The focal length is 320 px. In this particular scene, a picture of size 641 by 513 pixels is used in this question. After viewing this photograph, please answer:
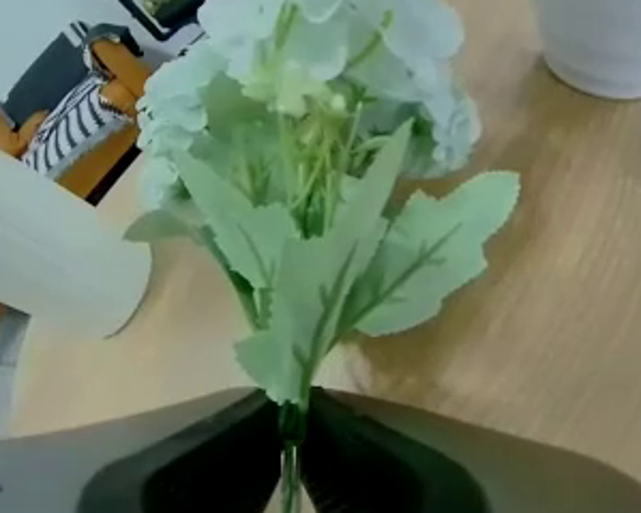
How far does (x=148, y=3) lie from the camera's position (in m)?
0.892

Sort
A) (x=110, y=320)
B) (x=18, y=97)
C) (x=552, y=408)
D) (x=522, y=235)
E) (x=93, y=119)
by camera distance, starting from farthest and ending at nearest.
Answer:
(x=18, y=97) → (x=93, y=119) → (x=110, y=320) → (x=522, y=235) → (x=552, y=408)

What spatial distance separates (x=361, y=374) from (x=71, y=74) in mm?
1823

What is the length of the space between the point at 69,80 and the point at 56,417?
1679 mm

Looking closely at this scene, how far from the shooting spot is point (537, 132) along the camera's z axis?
0.487 feet

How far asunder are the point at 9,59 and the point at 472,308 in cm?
202.3

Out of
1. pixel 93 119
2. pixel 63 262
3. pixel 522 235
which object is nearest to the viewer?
pixel 522 235

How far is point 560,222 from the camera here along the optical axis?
5.04 inches

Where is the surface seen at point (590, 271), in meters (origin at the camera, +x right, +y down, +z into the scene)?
(0.112, 0.008, 0.115)

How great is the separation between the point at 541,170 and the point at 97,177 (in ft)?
4.607

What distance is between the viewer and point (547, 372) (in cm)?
11.0

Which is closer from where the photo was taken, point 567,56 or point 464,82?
point 567,56

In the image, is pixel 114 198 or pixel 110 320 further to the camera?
pixel 114 198

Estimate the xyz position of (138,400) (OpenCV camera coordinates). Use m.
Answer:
(-0.113, 0.093, 0.180)

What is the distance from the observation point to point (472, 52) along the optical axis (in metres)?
0.188

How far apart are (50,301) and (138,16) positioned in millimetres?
1226

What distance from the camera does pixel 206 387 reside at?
0.540 ft

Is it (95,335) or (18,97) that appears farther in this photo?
(18,97)

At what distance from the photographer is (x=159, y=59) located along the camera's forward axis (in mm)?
1460

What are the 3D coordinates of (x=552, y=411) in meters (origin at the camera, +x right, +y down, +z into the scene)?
(0.087, 0.058, 0.104)

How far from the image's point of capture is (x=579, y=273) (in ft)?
0.385

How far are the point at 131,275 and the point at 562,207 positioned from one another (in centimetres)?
25.7

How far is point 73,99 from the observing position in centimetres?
104.6
